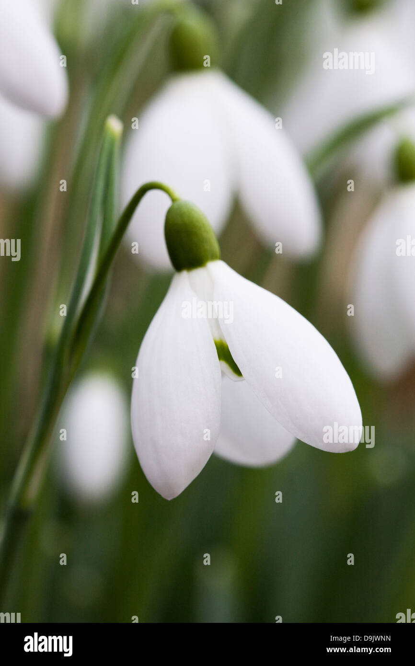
Of the white petal at column 175, row 395 and the blurred background flower at column 94, row 439, the camera is farther from the blurred background flower.
Comparing the point at column 260, row 200 and the point at column 181, row 374, the more distant object is the point at column 260, row 200.
The range from the camera to the point at column 386, row 502 is 8.2 inches.
Seen from the camera, the point at column 78, row 482 lies at a depth of 7.3 inches.
A string stretched from the white petal at column 175, row 395 to the blurred background flower at column 94, row 439 would measure 3.4 inches.
The segment joining the point at column 260, row 200 and the point at column 386, row 502 has a length of 3.4 inches.
